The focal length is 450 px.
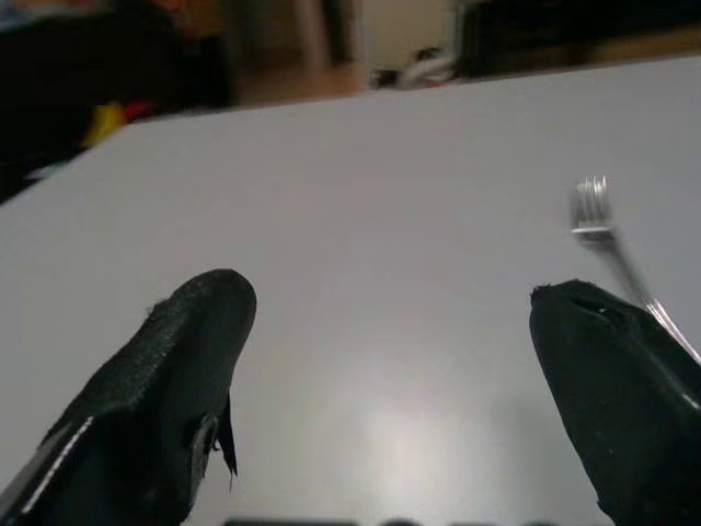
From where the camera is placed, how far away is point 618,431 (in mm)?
70

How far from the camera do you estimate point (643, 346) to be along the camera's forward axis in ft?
0.22

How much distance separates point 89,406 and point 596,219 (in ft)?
1.01

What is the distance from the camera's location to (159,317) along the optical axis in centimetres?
7.5

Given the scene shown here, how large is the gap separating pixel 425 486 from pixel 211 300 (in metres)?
0.13

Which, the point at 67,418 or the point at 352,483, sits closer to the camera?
the point at 67,418

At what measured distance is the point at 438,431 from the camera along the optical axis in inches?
7.35

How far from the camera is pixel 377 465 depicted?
0.18 m

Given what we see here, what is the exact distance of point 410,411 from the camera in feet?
0.65

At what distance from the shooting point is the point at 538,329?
0.10m

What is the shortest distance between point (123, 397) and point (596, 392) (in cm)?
7.4

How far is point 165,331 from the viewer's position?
7.0 cm

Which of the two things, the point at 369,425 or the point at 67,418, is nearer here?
the point at 67,418

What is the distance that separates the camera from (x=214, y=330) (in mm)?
79

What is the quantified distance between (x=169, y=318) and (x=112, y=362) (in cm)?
1.1

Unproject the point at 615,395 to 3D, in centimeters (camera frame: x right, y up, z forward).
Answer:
(4.2, -2.1, 7.1)

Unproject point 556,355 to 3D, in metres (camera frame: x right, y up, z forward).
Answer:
(0.041, -0.019, 0.090)

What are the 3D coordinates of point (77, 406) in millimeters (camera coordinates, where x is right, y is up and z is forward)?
(-37, -19, 59)

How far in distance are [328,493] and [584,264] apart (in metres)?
0.19

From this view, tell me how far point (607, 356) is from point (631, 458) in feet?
0.05
